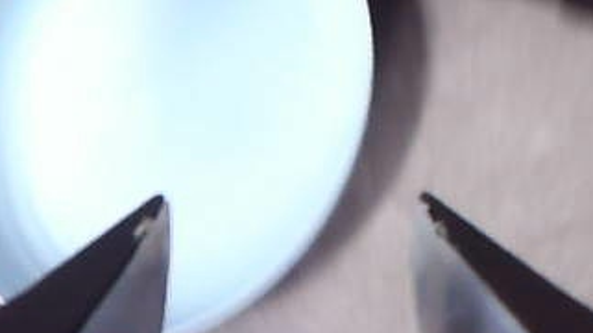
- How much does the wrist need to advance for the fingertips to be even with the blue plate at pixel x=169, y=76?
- 21.3 centimetres.
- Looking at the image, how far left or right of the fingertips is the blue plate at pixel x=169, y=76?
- Left 5.3 centimetres.
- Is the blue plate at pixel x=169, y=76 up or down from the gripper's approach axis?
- Down.
